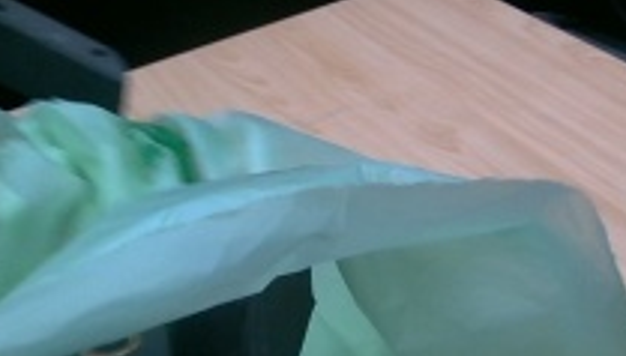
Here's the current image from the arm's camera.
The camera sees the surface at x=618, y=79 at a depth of 0.477 m.
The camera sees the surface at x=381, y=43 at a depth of 0.553 m.
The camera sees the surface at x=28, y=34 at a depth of 0.178 m.
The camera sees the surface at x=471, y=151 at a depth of 0.429 m.
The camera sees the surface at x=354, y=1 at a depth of 0.624 m.
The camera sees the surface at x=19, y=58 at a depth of 0.183 m.
